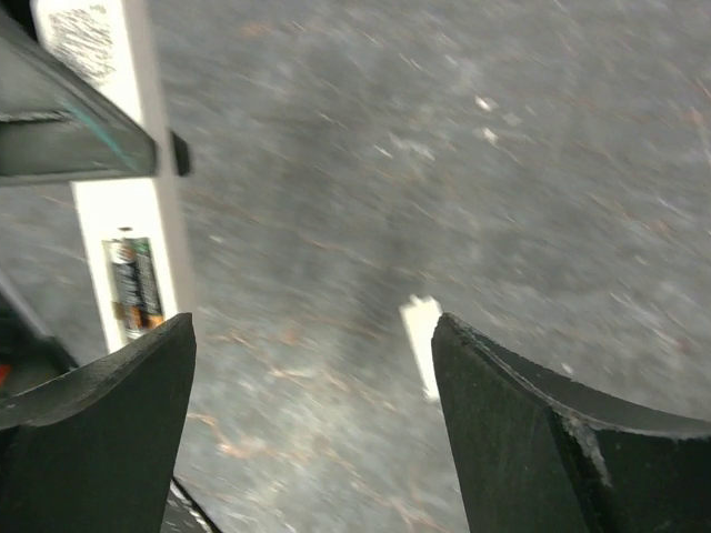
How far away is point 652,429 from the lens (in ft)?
0.215

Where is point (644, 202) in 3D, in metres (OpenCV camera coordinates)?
(0.170, -0.038, 0.296)

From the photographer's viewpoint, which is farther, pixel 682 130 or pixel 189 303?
pixel 682 130

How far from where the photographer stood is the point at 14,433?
0.057 metres

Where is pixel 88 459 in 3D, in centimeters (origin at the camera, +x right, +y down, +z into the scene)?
(-4.4, 3.2, 7.6)

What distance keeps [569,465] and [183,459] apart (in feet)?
1.108

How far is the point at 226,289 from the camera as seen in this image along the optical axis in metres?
0.371

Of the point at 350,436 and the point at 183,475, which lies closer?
the point at 350,436

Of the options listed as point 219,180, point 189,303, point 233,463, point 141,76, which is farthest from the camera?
point 219,180

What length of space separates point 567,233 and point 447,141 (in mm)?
102

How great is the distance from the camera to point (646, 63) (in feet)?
1.038

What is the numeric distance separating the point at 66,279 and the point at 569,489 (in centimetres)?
46.9

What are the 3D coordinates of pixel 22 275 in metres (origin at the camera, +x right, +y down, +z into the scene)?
(-0.330, 0.009, 0.449)

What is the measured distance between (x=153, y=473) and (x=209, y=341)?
0.267 metres

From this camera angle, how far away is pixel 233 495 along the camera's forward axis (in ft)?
1.076

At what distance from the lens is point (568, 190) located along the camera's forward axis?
12.26 inches

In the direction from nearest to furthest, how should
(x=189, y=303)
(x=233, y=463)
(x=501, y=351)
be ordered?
(x=501, y=351) → (x=189, y=303) → (x=233, y=463)

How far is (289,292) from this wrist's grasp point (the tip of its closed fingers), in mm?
208

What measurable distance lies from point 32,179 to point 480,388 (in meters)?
0.169

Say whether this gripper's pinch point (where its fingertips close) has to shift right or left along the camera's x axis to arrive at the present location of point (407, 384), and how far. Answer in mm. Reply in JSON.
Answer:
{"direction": "right", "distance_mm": 46}

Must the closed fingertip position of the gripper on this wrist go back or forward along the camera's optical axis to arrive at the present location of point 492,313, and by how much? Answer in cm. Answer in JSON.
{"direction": "forward", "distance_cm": 15.8}

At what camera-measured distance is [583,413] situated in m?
0.076

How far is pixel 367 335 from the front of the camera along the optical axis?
1.075 ft

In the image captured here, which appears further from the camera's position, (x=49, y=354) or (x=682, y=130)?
(x=49, y=354)

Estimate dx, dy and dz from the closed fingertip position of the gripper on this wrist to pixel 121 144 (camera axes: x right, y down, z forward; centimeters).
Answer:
(-7.0, -6.1, 1.7)

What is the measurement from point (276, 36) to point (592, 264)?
12.55 inches

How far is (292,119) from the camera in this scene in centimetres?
39.2
